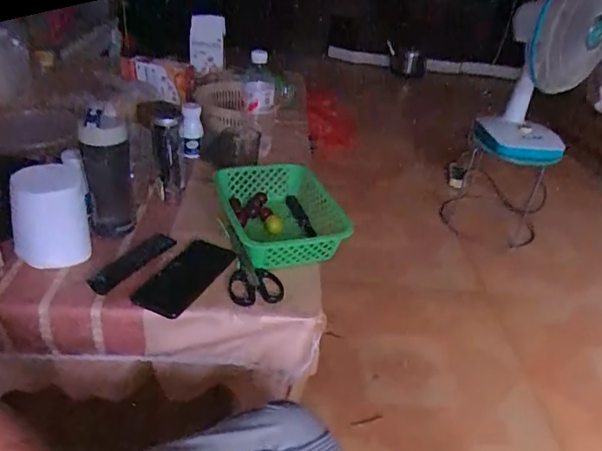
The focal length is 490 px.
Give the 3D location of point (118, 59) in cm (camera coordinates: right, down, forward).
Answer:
(-47.3, -43.1, 126.7)

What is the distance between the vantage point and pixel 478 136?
160.8 cm

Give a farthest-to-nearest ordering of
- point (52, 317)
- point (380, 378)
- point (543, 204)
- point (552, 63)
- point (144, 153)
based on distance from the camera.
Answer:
point (543, 204) > point (552, 63) > point (380, 378) > point (144, 153) > point (52, 317)

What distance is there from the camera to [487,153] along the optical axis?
5.149 feet

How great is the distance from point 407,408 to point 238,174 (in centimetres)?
62.4

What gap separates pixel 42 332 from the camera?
0.655 metres

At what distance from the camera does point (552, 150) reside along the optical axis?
144.1 cm

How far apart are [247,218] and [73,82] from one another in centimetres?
59.4

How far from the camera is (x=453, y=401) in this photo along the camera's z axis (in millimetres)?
1071

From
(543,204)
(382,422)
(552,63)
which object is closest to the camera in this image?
(382,422)

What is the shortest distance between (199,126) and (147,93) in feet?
0.853

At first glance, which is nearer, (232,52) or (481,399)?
(481,399)

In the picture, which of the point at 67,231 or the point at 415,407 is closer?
the point at 67,231

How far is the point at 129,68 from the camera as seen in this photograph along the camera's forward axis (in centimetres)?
125.9

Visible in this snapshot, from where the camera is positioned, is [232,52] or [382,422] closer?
[382,422]

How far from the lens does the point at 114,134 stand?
26.90 inches

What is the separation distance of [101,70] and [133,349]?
2.690ft

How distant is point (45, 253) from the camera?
687mm

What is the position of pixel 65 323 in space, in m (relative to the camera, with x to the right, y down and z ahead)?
(-0.316, 0.132, 0.656)

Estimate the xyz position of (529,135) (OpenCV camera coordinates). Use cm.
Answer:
(68.8, -27.0, 147.1)

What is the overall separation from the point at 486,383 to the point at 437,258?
1.732ft

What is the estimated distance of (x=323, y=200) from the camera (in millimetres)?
867

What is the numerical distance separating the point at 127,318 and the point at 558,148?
1289 millimetres
